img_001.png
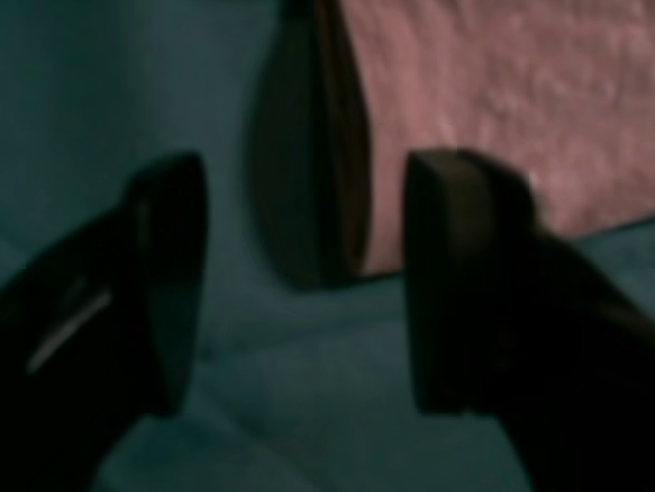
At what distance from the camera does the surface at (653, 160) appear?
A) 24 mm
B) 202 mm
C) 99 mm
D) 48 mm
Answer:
B
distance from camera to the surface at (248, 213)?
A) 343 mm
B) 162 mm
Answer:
B
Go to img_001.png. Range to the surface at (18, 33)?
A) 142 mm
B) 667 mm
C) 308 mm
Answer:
A
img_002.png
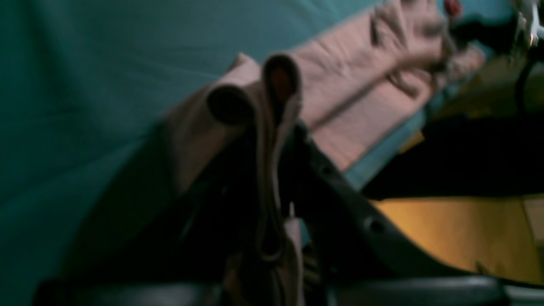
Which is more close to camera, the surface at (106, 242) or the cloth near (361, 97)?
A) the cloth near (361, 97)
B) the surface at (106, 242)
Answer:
B
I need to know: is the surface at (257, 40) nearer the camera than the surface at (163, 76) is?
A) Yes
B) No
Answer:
B
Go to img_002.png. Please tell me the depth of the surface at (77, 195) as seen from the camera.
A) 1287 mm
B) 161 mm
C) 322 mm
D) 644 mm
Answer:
B
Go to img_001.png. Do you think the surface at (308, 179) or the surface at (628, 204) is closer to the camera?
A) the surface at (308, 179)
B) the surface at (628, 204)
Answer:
A
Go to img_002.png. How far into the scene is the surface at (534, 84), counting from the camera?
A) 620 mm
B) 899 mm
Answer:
A
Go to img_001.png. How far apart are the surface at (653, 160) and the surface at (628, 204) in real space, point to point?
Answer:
17 mm
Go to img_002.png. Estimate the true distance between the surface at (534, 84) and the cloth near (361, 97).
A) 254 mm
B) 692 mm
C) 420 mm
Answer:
B
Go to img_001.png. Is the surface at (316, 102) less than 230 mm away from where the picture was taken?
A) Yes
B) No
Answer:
A
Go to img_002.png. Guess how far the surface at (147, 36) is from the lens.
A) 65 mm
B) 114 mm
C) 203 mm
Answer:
C
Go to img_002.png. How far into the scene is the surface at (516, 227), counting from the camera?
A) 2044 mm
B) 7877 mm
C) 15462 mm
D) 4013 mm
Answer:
A
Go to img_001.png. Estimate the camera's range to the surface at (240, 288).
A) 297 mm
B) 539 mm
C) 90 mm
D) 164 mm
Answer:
D
